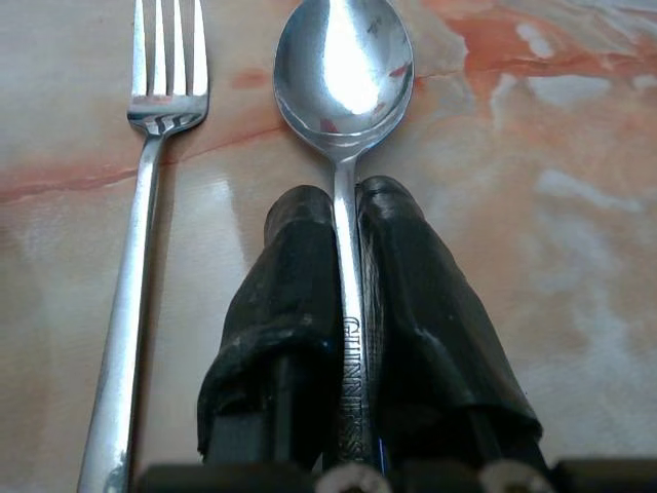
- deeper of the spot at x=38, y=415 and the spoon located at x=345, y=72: The spoon located at x=345, y=72.
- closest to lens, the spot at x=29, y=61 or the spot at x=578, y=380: The spot at x=578, y=380.
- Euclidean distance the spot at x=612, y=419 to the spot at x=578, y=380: 9 mm.
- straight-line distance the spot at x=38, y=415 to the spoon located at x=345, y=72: 106 mm.
